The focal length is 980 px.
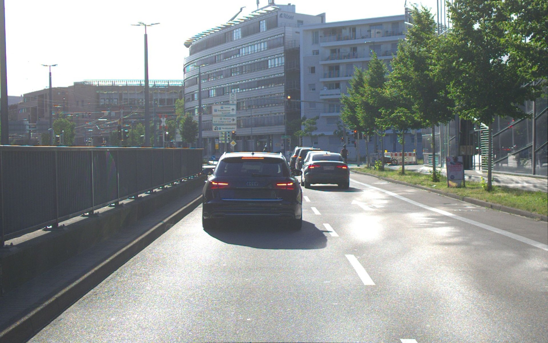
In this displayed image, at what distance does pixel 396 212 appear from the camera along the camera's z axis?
830 inches

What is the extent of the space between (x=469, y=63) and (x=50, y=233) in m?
22.9

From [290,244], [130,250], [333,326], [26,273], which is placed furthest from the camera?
[290,244]

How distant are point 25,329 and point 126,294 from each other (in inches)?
83.5

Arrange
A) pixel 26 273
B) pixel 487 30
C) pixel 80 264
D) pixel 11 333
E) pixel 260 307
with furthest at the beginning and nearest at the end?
pixel 487 30 → pixel 80 264 → pixel 26 273 → pixel 260 307 → pixel 11 333

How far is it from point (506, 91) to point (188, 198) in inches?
500

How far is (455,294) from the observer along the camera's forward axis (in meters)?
9.69

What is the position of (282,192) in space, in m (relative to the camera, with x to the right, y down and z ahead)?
(0.18, 0.42, 16.75)

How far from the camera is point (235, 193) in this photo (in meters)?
16.9

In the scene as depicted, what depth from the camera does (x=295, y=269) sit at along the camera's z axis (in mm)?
11490

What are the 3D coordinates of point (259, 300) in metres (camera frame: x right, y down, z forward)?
(-0.12, 1.24, 9.17)

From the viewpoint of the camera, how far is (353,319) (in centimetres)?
835

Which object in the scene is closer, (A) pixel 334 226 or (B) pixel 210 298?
(B) pixel 210 298

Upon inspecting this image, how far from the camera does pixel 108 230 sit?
1411 cm

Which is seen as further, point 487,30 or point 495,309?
point 487,30

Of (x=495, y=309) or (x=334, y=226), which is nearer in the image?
(x=495, y=309)

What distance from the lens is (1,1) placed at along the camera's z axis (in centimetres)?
4083

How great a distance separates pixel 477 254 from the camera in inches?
513

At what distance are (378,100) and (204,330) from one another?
53729 mm

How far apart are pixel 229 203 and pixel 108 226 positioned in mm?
3119

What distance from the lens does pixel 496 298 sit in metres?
9.53

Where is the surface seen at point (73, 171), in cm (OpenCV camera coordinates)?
(-258, 4, 1267)

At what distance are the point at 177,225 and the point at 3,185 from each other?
786 cm
